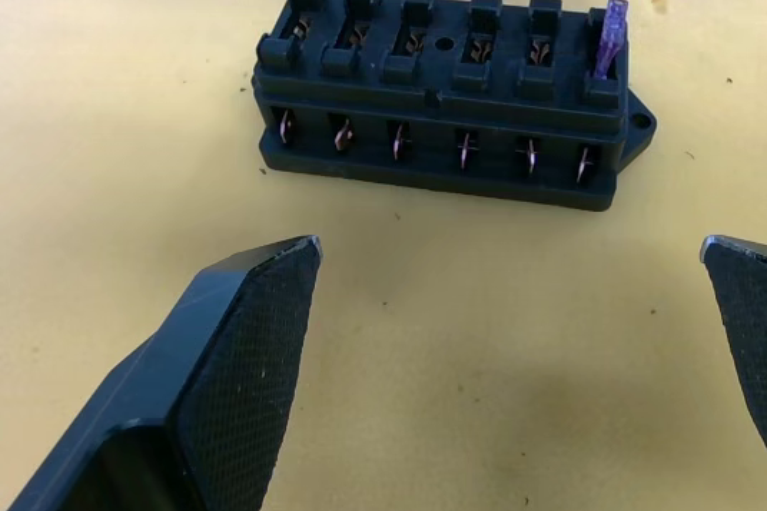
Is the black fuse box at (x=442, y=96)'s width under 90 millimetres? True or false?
true
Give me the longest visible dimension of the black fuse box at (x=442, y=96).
about 99 millimetres
